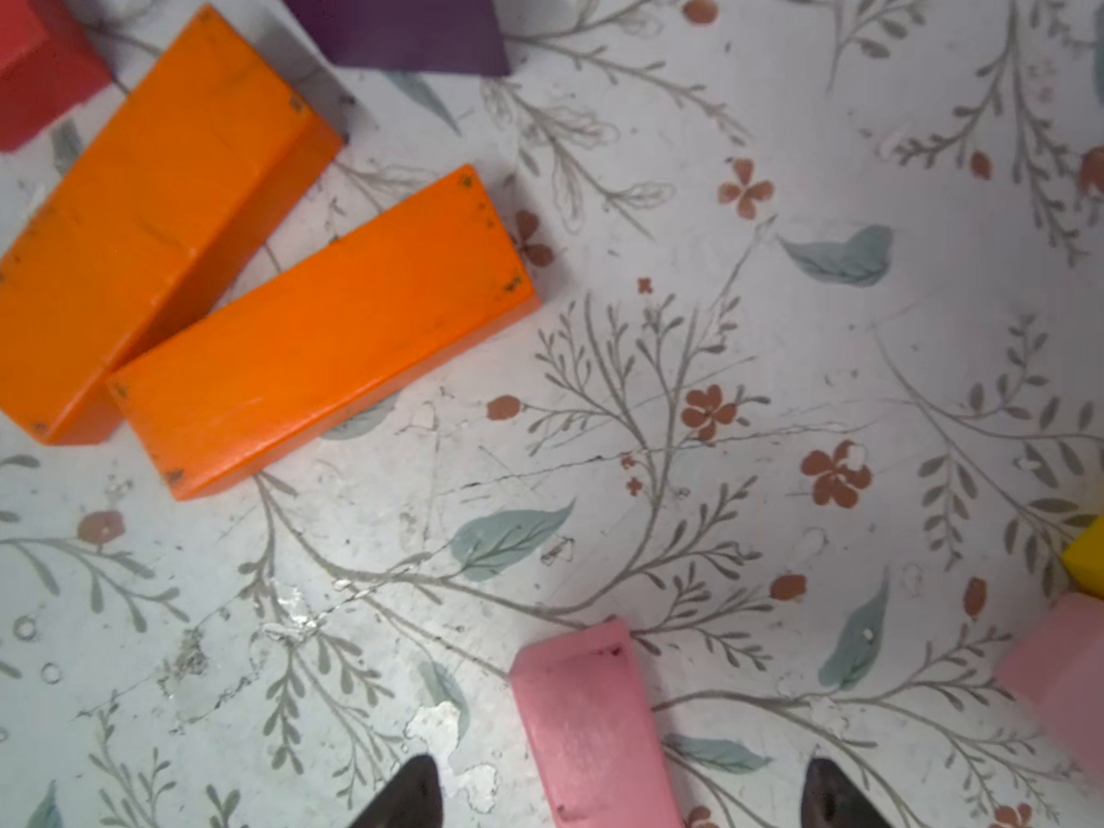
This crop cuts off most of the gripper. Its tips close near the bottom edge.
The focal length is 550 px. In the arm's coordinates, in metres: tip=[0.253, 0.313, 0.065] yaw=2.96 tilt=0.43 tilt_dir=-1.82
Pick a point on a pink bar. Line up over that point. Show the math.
Pink bar: pixel (603, 763)
Spot straight below the gripper: (621, 711)
Error right in the image ≈ -0.004 m
Error up in the image ≈ -0.012 m
Image right, in the arm's axes = (cos(yaw), sin(yaw)) = (cos(2.96), sin(2.96)) = (-0.984, 0.181)
Image up, in the arm's axes = (-sin(yaw), cos(yaw)) = (-0.181, -0.984)
Move = error right * image right + error up * image up = -0.004 * (-0.984, 0.181) + (-0.012) * (-0.181, -0.984) = (0.006, 0.011) m
New position = tip + move = (0.253, 0.313) + (0.006, 0.011) = (0.259, 0.324) m
Length of the move = sqrt(0.006^2 + 0.011^2) = 0.013 m
Lined up before moving (within 0.02 m)? 0.013 < 0.02, so yes
